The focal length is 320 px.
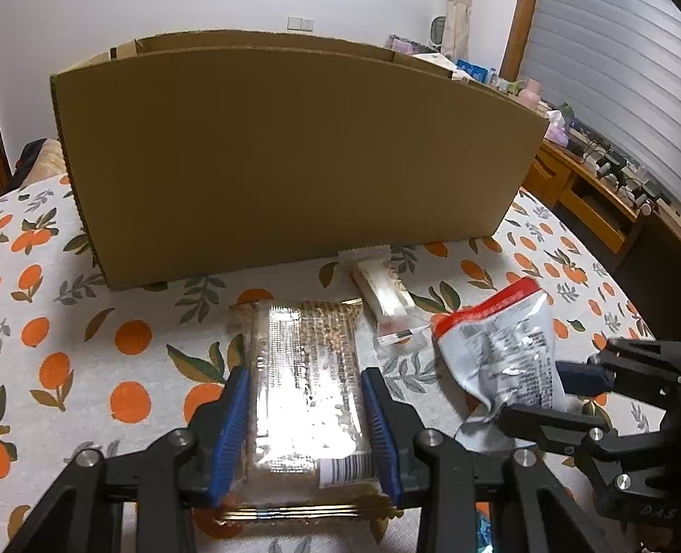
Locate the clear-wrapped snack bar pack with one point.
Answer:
(311,390)

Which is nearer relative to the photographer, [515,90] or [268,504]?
[268,504]

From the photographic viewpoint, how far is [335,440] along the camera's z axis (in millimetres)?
95

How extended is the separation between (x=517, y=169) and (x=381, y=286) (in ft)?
0.495

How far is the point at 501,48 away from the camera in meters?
1.405

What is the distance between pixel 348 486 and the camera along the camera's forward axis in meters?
0.088

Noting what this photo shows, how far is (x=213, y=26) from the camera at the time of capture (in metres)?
1.316

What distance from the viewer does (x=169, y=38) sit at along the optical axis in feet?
0.718

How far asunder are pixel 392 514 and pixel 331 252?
0.149 m

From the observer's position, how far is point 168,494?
50 mm

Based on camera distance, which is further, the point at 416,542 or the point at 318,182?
the point at 318,182

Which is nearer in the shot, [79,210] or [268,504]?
[268,504]

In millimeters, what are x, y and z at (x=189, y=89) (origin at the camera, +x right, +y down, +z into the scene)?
(-54, -71, 96)

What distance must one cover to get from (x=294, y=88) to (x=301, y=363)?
0.353 ft

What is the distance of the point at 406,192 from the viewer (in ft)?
0.612

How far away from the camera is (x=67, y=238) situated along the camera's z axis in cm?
16.5

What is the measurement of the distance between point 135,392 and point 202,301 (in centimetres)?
6.0

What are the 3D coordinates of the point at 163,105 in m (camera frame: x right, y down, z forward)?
(-0.064, -0.066, 0.096)
